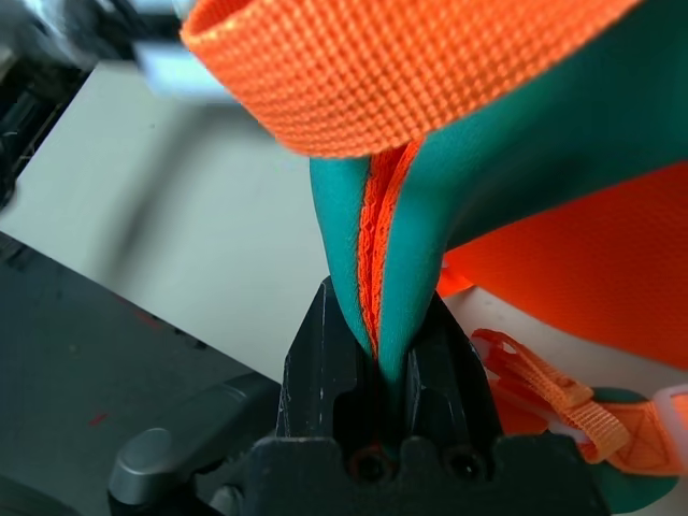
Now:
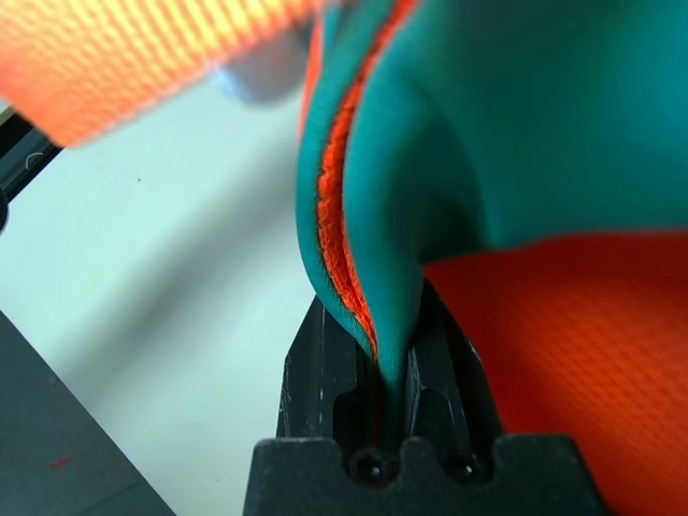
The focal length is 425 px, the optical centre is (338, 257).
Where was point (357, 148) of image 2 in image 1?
moved
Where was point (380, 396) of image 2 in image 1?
on the gripper
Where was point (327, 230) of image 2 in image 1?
moved
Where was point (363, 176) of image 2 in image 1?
moved
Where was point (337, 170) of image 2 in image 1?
moved
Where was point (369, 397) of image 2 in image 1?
on the gripper
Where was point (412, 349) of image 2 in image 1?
on the gripper
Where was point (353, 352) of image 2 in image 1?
on the gripper
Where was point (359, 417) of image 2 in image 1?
on the gripper
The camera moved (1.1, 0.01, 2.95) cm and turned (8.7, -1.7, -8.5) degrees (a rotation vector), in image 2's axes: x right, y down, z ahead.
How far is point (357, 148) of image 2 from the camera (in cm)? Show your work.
In image 1: it moved, so can't triangulate
Estimated depth ~ 7.9 cm
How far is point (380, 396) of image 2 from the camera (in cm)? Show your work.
In image 1: it moves with the camera, so can't triangulate
Estimated depth ~ 9.0 cm
